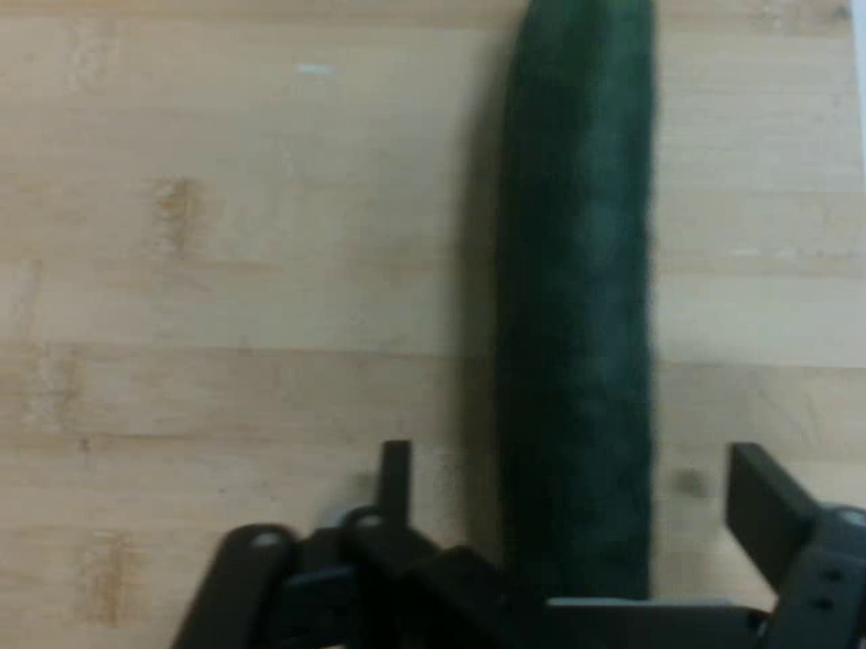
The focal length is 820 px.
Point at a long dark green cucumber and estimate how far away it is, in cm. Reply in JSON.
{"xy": [573, 345], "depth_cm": 18.3}
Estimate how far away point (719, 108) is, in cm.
22.8
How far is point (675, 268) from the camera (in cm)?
22.0
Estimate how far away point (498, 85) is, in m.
0.231
